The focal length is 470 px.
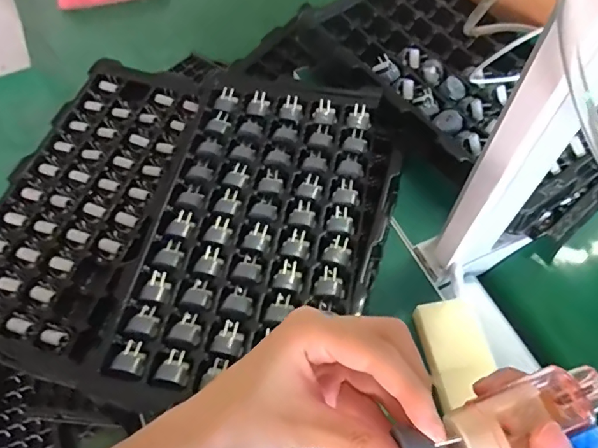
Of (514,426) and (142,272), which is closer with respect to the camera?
(514,426)

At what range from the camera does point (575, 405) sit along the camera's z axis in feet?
0.681

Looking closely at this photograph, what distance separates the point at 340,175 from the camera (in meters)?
0.470

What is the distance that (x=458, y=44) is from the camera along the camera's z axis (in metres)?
0.548

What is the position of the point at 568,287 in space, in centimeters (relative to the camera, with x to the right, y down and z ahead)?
(31.2, 7.4, 54.4)

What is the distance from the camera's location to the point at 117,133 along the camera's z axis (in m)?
0.538

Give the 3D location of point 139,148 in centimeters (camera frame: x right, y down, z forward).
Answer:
(-18.1, -8.6, 53.5)

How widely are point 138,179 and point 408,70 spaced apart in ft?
1.055

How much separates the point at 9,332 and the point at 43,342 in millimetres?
34

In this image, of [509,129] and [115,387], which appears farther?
[115,387]

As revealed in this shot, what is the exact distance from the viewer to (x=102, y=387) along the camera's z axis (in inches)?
14.30

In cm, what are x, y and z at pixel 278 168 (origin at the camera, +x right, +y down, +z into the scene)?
(-2.1, -5.7, 48.0)

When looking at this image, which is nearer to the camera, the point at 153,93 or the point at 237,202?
the point at 237,202

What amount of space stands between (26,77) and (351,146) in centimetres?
167.9

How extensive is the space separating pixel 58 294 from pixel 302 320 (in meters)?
0.313

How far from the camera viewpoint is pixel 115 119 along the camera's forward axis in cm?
56.0

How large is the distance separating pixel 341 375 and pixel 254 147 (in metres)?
0.304

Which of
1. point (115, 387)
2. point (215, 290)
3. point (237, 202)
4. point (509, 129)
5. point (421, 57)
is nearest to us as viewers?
point (509, 129)

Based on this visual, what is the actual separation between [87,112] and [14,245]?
18.4 cm

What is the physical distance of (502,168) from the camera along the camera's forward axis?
1.071 feet

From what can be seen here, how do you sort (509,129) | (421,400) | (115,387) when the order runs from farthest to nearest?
(115,387) > (509,129) > (421,400)

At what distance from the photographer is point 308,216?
0.449 metres

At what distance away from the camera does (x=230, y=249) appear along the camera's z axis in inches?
16.92
